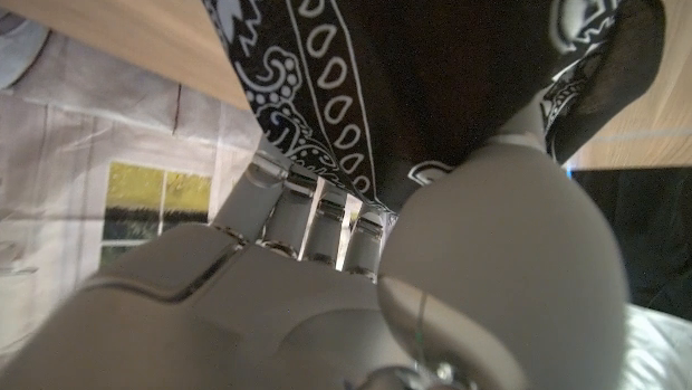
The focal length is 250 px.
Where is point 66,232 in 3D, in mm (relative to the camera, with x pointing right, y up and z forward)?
(-422, -54, 378)

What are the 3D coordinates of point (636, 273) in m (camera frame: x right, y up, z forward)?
(1.432, -0.357, 1.199)

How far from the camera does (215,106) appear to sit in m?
0.522

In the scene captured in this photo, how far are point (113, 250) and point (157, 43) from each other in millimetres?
312

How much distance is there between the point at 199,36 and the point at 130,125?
219 millimetres

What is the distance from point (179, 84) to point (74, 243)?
0.296 meters

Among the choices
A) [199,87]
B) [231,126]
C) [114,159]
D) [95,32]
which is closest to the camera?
[95,32]

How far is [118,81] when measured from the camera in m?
0.426

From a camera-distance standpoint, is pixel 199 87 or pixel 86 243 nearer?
pixel 86 243

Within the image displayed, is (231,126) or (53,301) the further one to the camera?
(231,126)

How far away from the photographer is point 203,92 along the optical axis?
498 mm

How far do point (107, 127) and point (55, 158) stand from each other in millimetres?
76

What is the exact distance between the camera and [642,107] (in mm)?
369

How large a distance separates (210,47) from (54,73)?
249 millimetres

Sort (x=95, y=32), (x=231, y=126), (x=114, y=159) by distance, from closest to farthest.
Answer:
(x=95, y=32) → (x=114, y=159) → (x=231, y=126)

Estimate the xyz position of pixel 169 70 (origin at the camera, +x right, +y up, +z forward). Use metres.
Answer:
(-0.301, 0.194, 0.432)

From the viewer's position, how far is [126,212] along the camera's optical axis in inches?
16.72

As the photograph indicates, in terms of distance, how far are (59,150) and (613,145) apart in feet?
3.189

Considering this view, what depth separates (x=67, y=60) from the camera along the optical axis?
0.389 metres

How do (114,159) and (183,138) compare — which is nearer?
(114,159)

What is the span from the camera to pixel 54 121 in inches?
15.01

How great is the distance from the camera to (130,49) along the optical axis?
1.261 ft

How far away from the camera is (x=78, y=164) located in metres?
0.390
